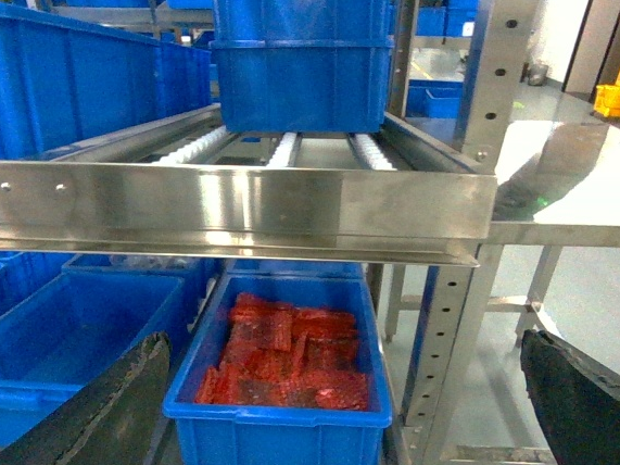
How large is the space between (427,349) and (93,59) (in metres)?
0.677

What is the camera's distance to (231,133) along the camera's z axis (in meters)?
0.908

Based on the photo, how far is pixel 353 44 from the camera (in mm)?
817

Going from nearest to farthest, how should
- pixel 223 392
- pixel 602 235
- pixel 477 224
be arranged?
pixel 477 224 < pixel 602 235 < pixel 223 392

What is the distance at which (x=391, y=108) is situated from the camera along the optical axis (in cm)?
115.0

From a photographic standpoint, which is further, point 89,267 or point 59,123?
point 89,267

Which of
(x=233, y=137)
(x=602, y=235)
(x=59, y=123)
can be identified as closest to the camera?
(x=59, y=123)

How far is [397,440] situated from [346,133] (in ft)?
1.989

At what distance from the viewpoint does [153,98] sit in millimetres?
888

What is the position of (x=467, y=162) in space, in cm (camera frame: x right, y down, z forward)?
(18.4, -8.2, 51.6)

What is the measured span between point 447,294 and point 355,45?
483mm

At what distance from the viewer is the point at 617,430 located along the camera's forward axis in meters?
0.073

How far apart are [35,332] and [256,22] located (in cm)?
82.0

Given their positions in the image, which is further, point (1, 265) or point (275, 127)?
point (1, 265)

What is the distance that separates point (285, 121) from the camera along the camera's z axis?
35.02 inches

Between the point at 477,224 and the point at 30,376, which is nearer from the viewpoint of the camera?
the point at 477,224

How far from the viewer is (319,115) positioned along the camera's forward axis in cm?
88.3

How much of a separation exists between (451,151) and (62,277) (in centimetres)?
95.8

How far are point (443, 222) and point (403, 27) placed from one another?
78.4 centimetres

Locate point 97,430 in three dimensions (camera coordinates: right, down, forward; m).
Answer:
(-0.034, 0.032, 0.068)

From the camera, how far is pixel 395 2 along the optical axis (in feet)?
3.492

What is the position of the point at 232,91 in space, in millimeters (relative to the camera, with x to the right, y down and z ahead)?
(-153, -278, 873)

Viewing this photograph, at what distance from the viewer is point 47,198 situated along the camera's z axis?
17.37 inches
